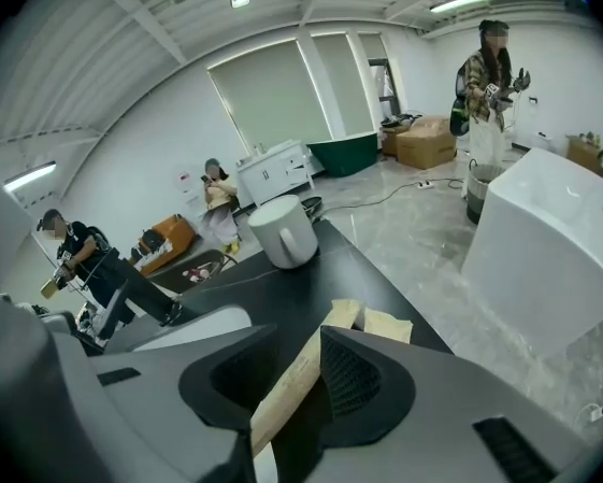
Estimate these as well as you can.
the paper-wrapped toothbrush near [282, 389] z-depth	113 millimetres
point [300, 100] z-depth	2307 millimetres
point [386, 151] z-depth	2579 millimetres
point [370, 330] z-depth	134 millimetres
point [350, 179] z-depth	2373 millimetres
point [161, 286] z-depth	877 millimetres
